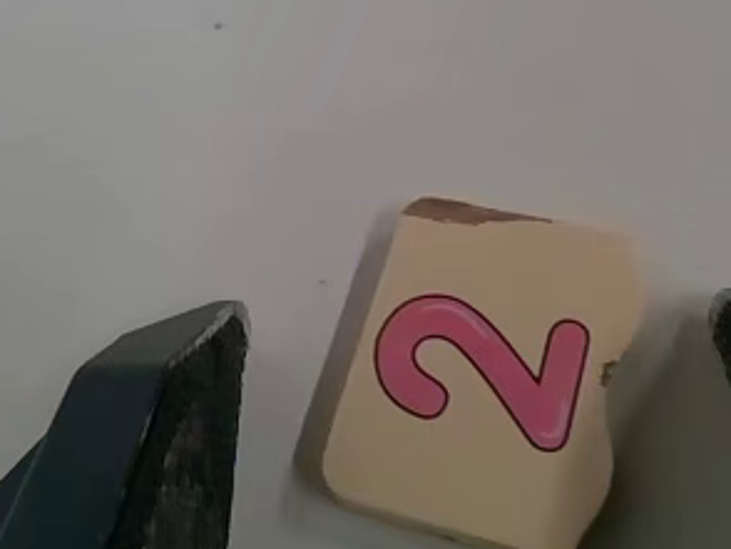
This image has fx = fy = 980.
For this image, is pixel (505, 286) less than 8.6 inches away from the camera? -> yes
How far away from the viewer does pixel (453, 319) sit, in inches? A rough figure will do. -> 4 inches
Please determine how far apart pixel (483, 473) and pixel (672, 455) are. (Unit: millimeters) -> 19 millimeters
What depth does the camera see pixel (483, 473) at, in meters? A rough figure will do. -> 0.10 meters
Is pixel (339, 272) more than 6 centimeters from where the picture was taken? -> yes
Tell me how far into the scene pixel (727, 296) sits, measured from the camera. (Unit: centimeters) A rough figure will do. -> 10 centimeters
